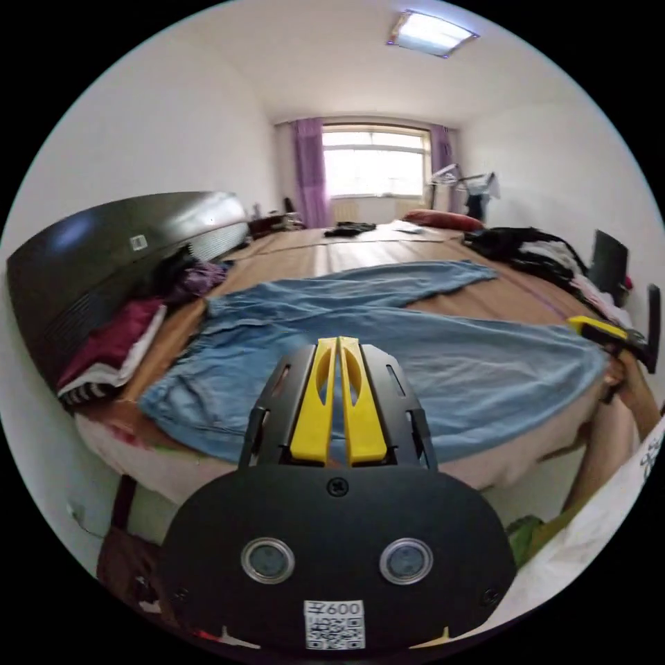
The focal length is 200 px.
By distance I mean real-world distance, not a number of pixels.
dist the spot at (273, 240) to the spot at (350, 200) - 3.77 m
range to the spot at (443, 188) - 3.38 m
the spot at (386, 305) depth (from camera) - 0.63 m
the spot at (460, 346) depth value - 0.45 m
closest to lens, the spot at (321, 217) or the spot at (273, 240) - the spot at (273, 240)
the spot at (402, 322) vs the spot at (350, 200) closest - the spot at (402, 322)
